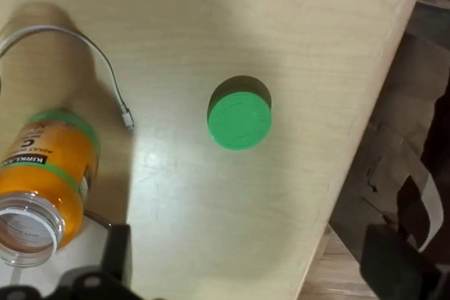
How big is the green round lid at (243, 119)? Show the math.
Real size ≈ 6.9 cm
Endpoints: (208, 123), (271, 117)
Size in the image = √((271 - 208)² + (123 - 117)²) = 63 px
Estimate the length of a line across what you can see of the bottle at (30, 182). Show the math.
Real size ≈ 8.6 cm
Endpoints: (0, 162), (82, 218)
Size in the image = √((82 - 0)² + (218 - 162)²) = 99 px
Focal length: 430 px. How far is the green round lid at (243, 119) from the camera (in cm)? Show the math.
Distance from the camera = focal length · real size / size in the image = 430 · 6.9 / 63 = 47.1 cm
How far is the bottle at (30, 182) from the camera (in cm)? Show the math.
Distance from the camera = focal length · real size / size in the image = 430 · 8.6 / 99 = 37.4 cm
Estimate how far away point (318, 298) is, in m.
1.908
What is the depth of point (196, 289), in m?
0.638
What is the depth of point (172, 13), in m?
0.426
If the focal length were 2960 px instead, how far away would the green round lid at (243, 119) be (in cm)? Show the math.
Distance from the camera = focal length · real size / size in the image = 2960 · 6.9 / 63 = 324.2 cm
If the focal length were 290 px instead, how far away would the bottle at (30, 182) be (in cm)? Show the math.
Distance from the camera = focal length · real size / size in the image = 290 · 8.6 / 99 = 25.2 cm
